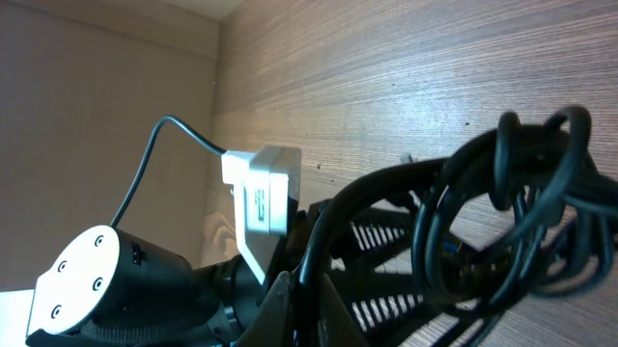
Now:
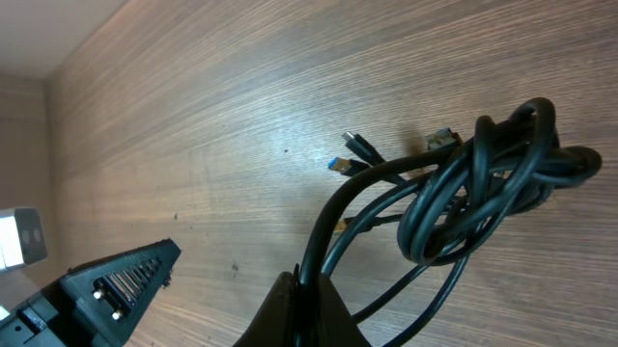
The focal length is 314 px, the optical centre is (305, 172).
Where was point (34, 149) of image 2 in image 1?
[204, 82]
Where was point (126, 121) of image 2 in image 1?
[288, 67]
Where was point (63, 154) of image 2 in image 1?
[225, 89]
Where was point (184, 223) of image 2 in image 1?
[327, 174]
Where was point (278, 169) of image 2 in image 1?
[451, 142]
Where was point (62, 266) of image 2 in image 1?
[208, 184]
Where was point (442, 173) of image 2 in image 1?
on the gripper
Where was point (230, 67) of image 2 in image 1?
[417, 21]
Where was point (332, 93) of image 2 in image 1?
[558, 63]
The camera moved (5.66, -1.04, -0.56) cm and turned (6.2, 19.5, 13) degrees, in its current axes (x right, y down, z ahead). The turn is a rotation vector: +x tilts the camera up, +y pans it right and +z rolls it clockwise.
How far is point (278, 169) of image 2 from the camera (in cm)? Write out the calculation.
Same point in image 1: (451, 142)
Lens distortion: small
With the camera's turn undone = (451, 142) rotated by (-6.2, -19.5, -13) degrees = (329, 160)
Parallax in x = 329 - 278 = 51 px
Pixels from centre = 329 - 305 = 24 px
Depth = (focal length · move right - pixels from centre · move ahead) / parallax = (314 · 5.66 - 24 · (-0.56)) / 51 = (1777.24 - (-13.44)) / 51 = 1790.68 / 51 = 35.1 cm
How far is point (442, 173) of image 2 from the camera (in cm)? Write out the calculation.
Same point in image 1: it moves with the camera, so can't triangulate
Depth ≈ 10.6 cm
